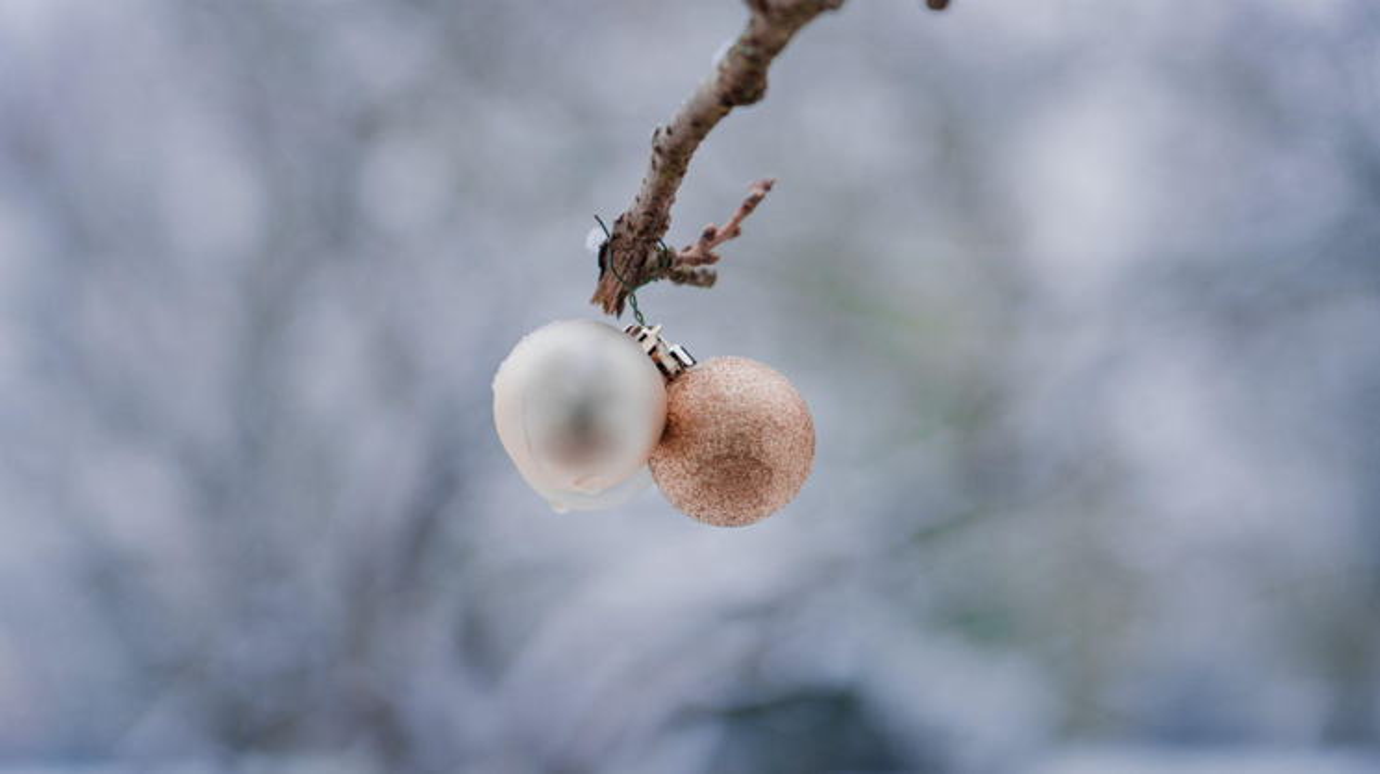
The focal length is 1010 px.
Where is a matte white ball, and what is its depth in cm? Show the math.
Position in the image: (578, 411)
Endpoints: (567, 321), (591, 508)
Apparent size = √((591 - 567)² + (508 - 321)²) = 189 px
Real size ≈ 3.2 cm
Distance from the camera = focal length · real size / apparent size = 1010 · 3.2 / 189 = 17.1 cm
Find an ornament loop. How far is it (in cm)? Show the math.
Position in the image: (623, 282)
Endpoints: (597, 215), (645, 326)
Apparent size = √((645 - 597)² + (326 - 215)²) = 121 px
Real size ≈ 2.3 cm
Distance from the camera = focal length · real size / apparent size = 1010 · 2.3 / 121 = 19.2 cm
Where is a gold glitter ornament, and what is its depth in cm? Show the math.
Position in the image: (734, 443)
Endpoints: (708, 523), (756, 362)
Apparent size = √((756 - 708)² + (523 - 362)²) = 168 px
Real size ≈ 2.9 cm
Distance from the camera = focal length · real size / apparent size = 1010 · 2.9 / 168 = 17.4 cm
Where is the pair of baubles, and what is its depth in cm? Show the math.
Position in the image: (649, 424)
Endpoints: (493, 387), (812, 458)
Apparent size = √((812 - 493)² + (458 - 387)²) = 327 px
Real size ≈ 5.6 cm
Distance from the camera = focal length · real size / apparent size = 1010 · 5.6 / 327 = 17.3 cm
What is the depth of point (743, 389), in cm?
17.5
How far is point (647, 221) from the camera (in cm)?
17.7
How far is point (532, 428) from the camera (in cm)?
16.9
